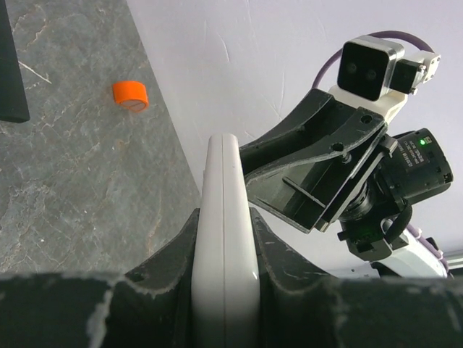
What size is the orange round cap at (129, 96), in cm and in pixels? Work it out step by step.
Actual span ≈ 5.3 cm
Edges: (113, 96), (147, 96)
Span in the image = 147 - 113 = 34 px
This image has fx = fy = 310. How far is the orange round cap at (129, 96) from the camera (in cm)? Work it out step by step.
Distance = focal length · actual span / span in the image = 310 · 5.3 / 34 = 48.3 cm
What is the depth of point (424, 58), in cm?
24.2
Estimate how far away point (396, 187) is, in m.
0.285
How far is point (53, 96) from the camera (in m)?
0.366
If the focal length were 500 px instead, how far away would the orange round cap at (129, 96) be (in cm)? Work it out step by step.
Distance = focal length · actual span / span in the image = 500 · 5.3 / 34 = 77.9 cm
